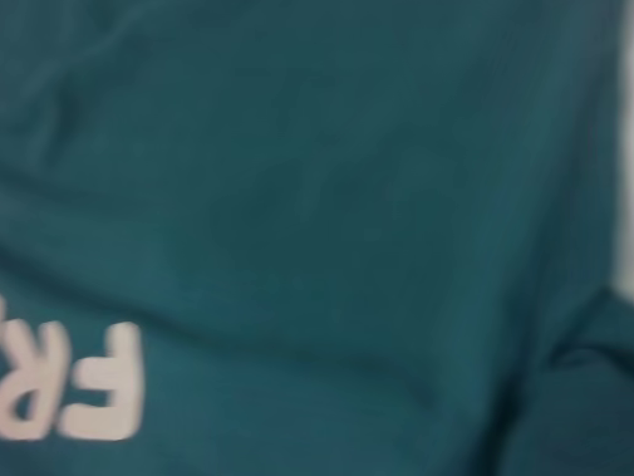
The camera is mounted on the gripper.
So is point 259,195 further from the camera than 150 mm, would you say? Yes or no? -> yes
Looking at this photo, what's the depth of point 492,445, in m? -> Around 0.256 m.
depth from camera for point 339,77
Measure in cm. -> It's about 32.2 cm away.
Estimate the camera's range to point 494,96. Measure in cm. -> It's 29.7 cm away.
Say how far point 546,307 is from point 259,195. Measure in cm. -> ~12.3 cm
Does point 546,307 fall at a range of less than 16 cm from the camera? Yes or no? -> no
